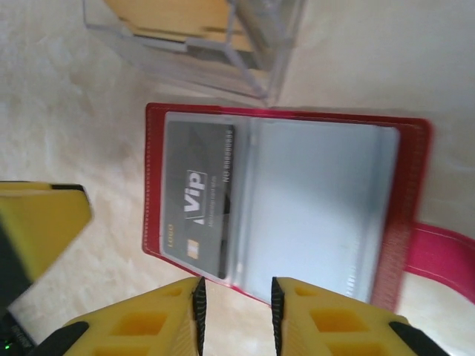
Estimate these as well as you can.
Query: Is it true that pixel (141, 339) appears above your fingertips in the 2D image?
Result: No.
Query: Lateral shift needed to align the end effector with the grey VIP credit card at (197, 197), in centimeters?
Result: From here, 2.4 cm to the left.
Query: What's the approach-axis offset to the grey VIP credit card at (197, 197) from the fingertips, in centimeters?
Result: Roughly 8.1 cm.
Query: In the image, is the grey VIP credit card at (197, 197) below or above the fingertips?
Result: The grey VIP credit card at (197, 197) appears above the fingertips in the image.
